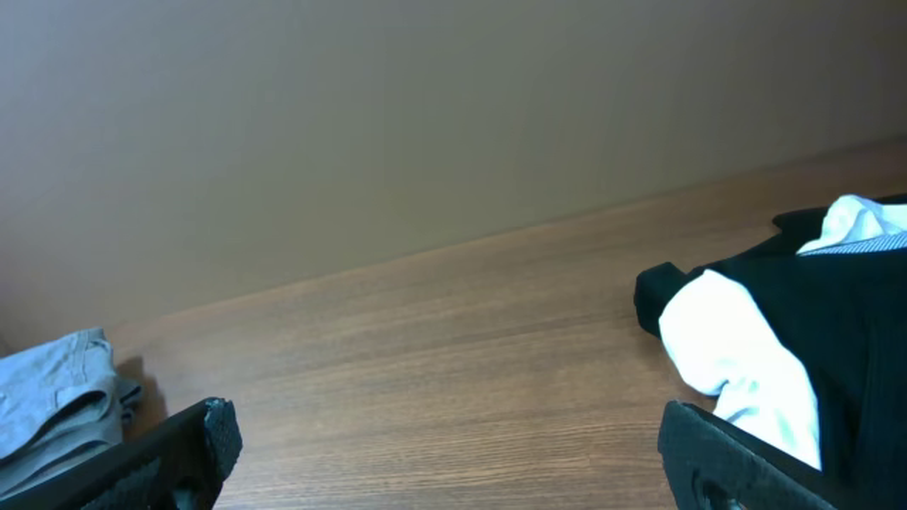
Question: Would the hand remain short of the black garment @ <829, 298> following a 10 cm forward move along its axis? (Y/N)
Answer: Y.

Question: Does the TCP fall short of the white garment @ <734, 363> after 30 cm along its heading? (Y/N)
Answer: N.

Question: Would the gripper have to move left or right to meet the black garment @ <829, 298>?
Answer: Right.

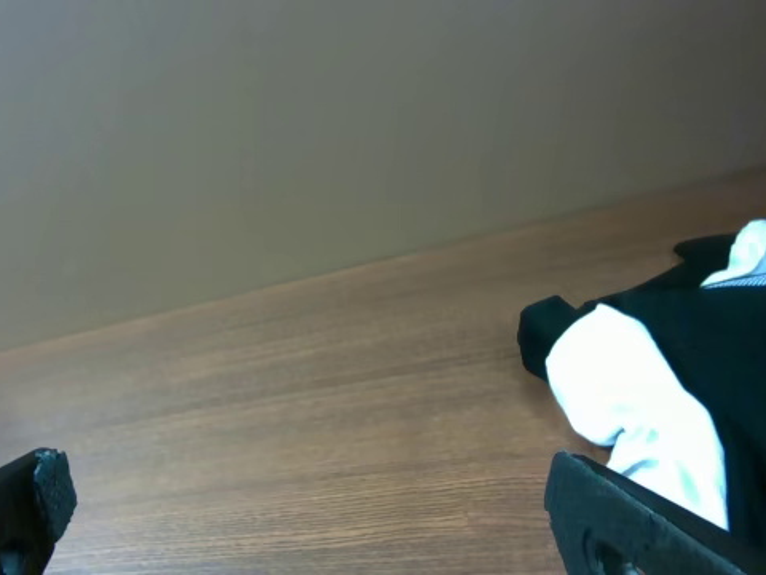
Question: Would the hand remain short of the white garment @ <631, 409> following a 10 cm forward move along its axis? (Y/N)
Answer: Y.

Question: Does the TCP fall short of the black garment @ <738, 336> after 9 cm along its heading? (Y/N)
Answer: Y.

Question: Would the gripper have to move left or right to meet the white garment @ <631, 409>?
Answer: Right.

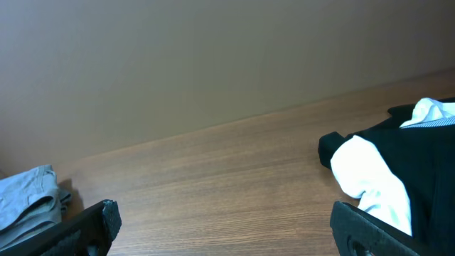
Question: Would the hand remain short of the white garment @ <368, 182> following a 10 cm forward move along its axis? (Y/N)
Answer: Y.

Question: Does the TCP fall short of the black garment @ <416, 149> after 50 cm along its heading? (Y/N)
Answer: N.

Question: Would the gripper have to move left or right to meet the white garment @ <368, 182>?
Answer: Right.

